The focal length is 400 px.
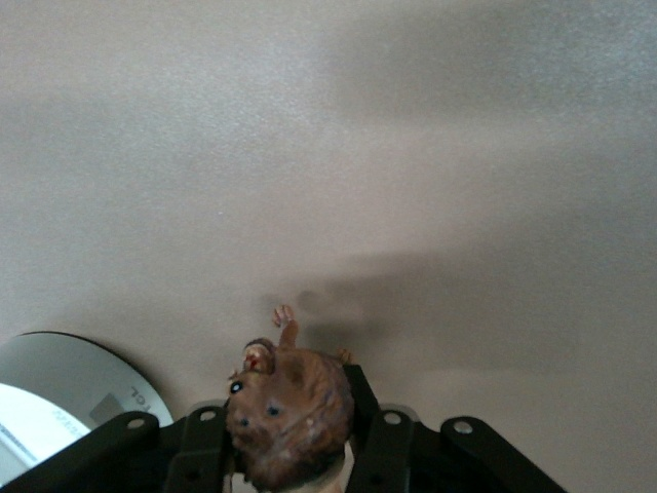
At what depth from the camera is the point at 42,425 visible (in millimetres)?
174

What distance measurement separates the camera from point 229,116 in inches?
5.67

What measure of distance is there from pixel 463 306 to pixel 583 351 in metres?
0.05

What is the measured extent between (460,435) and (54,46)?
0.19 metres

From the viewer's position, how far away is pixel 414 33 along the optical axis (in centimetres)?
12.5

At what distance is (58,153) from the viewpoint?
6.30 inches

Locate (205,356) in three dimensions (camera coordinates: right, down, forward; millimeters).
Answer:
(-59, 50, 187)

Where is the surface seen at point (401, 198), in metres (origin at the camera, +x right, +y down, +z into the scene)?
(0.026, -0.019, 0.145)

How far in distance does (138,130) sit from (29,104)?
46mm

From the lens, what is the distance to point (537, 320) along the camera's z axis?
0.507 feet

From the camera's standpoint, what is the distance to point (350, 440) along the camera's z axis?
0.12 meters

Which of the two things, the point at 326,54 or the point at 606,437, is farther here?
the point at 606,437

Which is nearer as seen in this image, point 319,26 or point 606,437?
point 319,26

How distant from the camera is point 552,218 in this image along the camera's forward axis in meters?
0.14

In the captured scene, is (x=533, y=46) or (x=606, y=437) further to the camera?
(x=606, y=437)

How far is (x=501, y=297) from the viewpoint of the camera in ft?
0.50

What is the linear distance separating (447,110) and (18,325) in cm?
22.3
